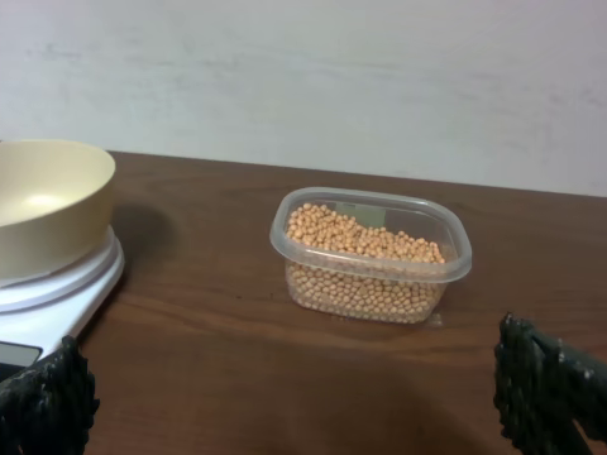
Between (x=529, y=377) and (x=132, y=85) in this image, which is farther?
(x=132, y=85)

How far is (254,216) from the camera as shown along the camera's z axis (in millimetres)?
486

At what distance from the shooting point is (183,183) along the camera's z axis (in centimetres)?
54.9

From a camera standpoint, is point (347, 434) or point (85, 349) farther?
point (85, 349)

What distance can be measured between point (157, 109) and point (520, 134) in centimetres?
50.9

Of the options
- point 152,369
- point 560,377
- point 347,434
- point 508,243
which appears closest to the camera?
point 560,377

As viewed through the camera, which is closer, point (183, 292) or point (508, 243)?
point (183, 292)

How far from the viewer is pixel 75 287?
1.030ft

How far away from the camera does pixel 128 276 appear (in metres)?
0.376

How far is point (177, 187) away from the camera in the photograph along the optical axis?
1.760ft

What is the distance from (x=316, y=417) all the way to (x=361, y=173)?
1.336ft

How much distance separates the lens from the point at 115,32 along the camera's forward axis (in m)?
0.538

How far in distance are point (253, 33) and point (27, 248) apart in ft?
1.281

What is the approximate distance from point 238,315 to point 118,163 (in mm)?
372

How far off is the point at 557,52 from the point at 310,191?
374mm

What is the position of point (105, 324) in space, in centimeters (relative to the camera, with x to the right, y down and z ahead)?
(-16.1, 7.8, 32.3)

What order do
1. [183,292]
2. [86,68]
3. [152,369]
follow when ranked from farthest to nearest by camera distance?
[86,68] > [183,292] > [152,369]

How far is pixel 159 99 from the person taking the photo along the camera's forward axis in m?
0.580

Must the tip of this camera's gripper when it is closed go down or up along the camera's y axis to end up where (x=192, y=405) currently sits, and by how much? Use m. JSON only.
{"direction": "down", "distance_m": 0.084}

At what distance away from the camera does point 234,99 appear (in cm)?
57.2

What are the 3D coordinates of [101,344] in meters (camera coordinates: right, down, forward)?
(-0.155, 0.090, 0.305)

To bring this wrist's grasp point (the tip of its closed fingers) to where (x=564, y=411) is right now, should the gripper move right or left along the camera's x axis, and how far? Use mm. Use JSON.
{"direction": "right", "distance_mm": 49}

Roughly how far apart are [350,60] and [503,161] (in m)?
0.257

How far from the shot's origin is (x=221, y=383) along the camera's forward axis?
285 mm

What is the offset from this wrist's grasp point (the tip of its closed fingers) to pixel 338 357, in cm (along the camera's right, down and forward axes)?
(3.2, 6.4, 22.1)

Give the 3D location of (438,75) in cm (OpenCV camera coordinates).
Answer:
(17.3, -19.7, 53.8)

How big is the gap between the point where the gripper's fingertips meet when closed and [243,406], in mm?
200
